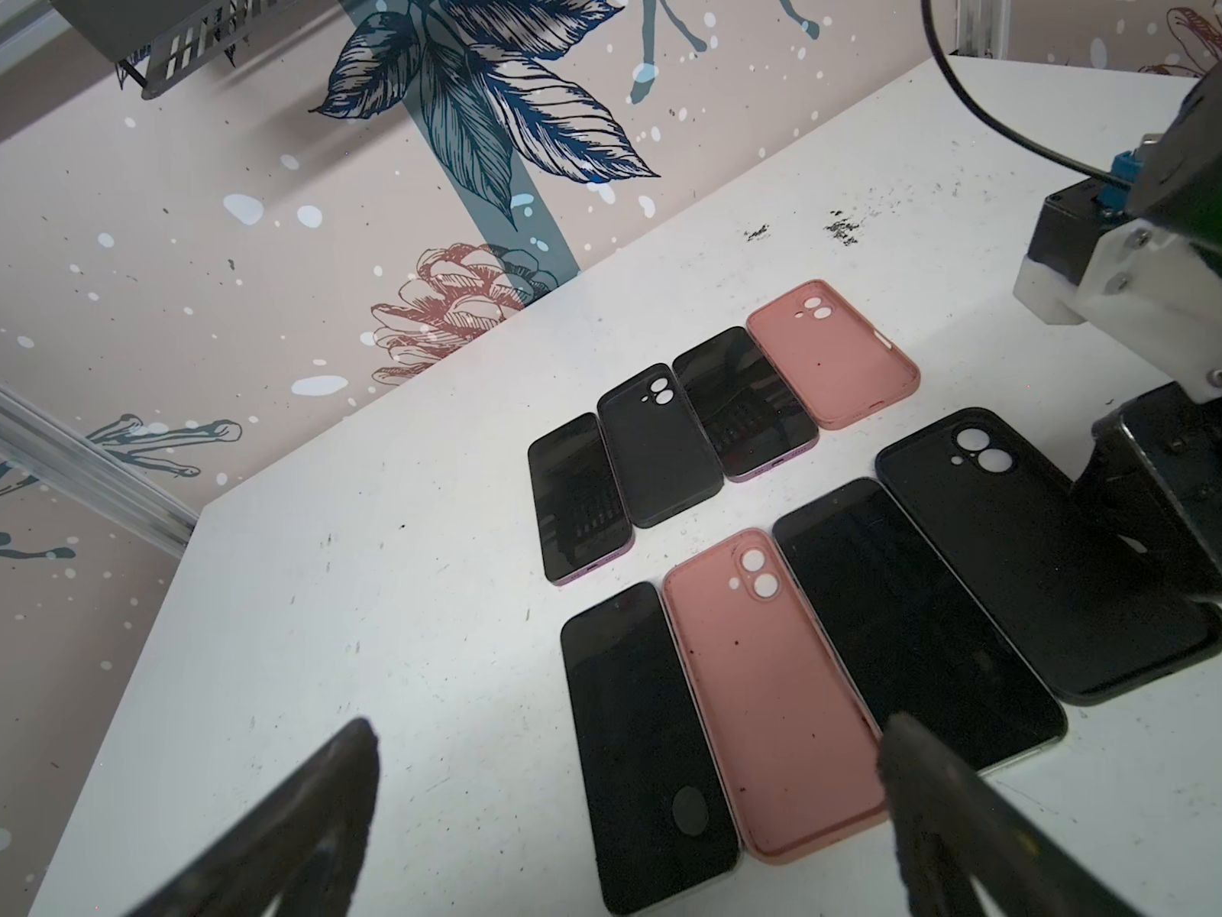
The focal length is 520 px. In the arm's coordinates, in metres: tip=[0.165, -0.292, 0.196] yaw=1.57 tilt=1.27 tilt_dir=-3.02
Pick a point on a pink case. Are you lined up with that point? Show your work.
Pink case: pixel (830, 354)
Going straight down, the gripper lands at: (784, 885)
Error right in the image: about 0.104 m
Error up in the image: about 0.300 m
Image right, in the arm's axes = (cos(yaw), sin(yaw)) = (cos(1.57), sin(1.57)) = (0.001, 1.000)
Image up, in the arm's axes = (-sin(yaw), cos(yaw)) = (-1.000, 0.001)
Move = error right * image right + error up * image up = 0.104 * (0.001, 1.000) + 0.300 * (-1.000, 0.001) = (-0.300, 0.104) m
New position = tip + move = (0.165, -0.292) + (-0.300, 0.104) = (-0.135, -0.188) m
Length of the move = sqrt((-0.300)^2 + 0.104^2) = 0.318 m
Lined up (within 0.02 m)? 0.318 >= 0.02, so no
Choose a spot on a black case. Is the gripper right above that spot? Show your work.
Black case: pixel (656, 444)
Going straight down, the gripper lands at: (784, 885)
Error right in the image: about -0.042 m
Error up in the image: about 0.262 m
Image right, in the arm's axes = (cos(yaw), sin(yaw)) = (cos(1.57), sin(1.57)) = (0.001, 1.000)
Image up, in the arm's axes = (-sin(yaw), cos(yaw)) = (-1.000, 0.001)
Move = error right * image right + error up * image up = -0.042 * (0.001, 1.000) + 0.262 * (-1.000, 0.001) = (-0.262, -0.042) m
New position = tip + move = (0.165, -0.292) + (-0.262, -0.042) = (-0.097, -0.334) m
Length of the move = sqrt((-0.262)^2 + (-0.042)^2) = 0.265 m
Lined up (within 0.02 m)? 0.265 >= 0.02, so no
